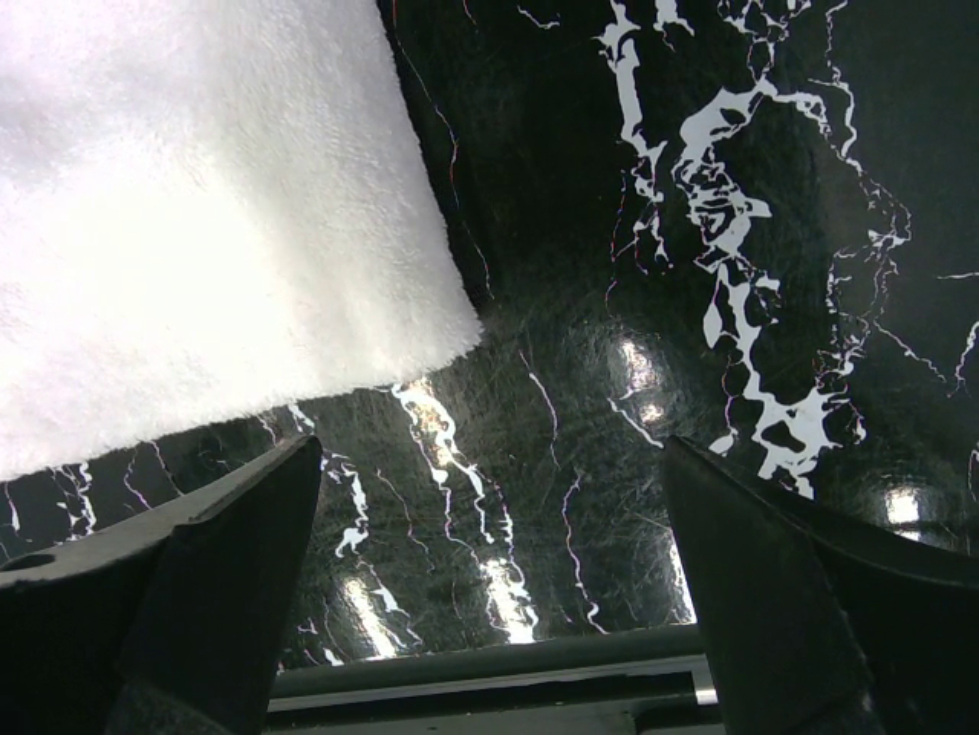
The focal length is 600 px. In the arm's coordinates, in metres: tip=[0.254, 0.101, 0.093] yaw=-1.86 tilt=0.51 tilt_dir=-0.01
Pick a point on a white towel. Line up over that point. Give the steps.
White towel: at (222, 228)
Where the gripper would land: (525, 342)
Offset right in the image ≈ -0.104 m
Offset up in the image ≈ 0.044 m
Image right, in the arm's axes = (cos(yaw), sin(yaw)) = (cos(-1.86), sin(-1.86)) = (-0.285, -0.958)
Image up, in the arm's axes = (-sin(yaw), cos(yaw)) = (0.958, -0.285)
Move = offset right × image right + offset up × image up = -0.104 × (-0.285, -0.958) + 0.044 × (0.958, -0.285) = (0.072, 0.087) m
New position = tip + move = (0.254, 0.101) + (0.072, 0.087) = (0.326, 0.188) m
Length of the move = √(0.072² + 0.087²) = 0.113 m
Lined up to begin with (within 0.02 m)? 0.113 ≥ 0.02, so no
